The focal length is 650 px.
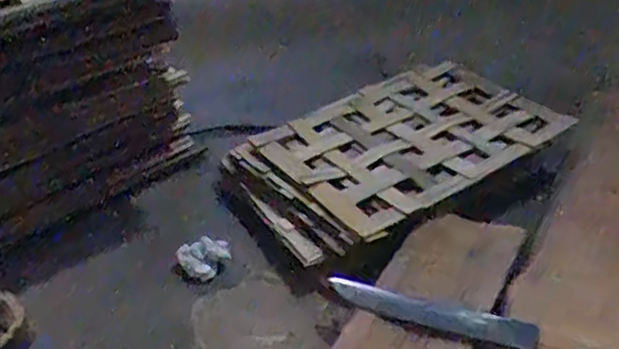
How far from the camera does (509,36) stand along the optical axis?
694 mm

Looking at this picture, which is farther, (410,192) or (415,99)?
(415,99)

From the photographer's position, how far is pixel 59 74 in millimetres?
696

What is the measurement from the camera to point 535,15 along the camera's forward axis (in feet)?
1.900

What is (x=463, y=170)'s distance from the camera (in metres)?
0.787

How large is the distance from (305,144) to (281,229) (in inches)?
4.96

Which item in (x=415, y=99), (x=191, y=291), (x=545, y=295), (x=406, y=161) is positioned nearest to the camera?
(x=545, y=295)

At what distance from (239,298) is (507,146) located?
15.00 inches

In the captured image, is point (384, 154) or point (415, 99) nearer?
point (384, 154)

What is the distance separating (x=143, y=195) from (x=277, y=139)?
0.576 ft

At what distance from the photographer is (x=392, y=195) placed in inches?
29.11

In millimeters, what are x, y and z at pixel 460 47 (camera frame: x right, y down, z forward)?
(198, -166, 853)

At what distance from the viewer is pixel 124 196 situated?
746mm

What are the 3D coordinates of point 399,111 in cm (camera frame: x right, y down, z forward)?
(12.3, -8.6, 89.3)

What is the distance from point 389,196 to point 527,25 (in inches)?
9.21

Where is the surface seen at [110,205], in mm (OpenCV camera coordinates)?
(-227, 35, 742)

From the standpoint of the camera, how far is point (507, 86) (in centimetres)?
83.8

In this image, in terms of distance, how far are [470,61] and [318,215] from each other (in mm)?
318

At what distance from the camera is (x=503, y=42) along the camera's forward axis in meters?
0.726

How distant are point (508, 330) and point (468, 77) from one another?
0.434 meters

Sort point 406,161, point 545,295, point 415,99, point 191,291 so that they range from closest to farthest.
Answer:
point 545,295
point 191,291
point 406,161
point 415,99

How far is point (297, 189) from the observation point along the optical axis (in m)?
0.749
